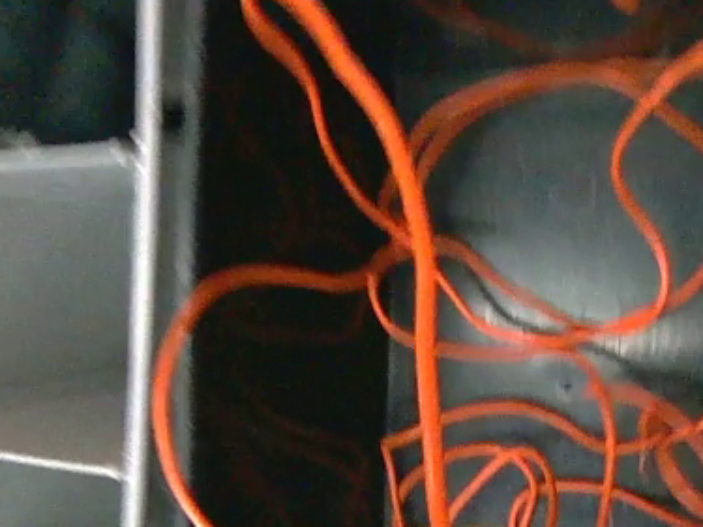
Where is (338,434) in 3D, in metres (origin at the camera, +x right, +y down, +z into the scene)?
(-0.003, 0.042, 0.179)

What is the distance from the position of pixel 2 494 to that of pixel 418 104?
0.15 meters

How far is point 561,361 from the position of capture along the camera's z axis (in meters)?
0.18

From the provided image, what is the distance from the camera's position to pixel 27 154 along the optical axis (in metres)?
0.16

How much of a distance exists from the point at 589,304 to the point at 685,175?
38 mm

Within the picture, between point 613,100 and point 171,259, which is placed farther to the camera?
point 613,100

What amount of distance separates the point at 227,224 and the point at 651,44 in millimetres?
96

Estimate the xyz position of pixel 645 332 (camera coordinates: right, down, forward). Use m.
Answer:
(0.070, 0.016, 0.167)

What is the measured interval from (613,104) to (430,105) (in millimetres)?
48

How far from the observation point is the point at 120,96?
0.518 feet

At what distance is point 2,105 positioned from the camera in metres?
0.16

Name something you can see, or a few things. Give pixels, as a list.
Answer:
- cables (413,259)

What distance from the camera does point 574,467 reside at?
175 millimetres

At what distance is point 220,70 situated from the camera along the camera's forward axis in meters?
0.14

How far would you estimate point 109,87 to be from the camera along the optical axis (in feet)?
0.52

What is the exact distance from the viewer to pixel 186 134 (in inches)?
5.40

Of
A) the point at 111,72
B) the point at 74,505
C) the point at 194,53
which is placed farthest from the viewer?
the point at 74,505

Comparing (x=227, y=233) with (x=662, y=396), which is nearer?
(x=227, y=233)
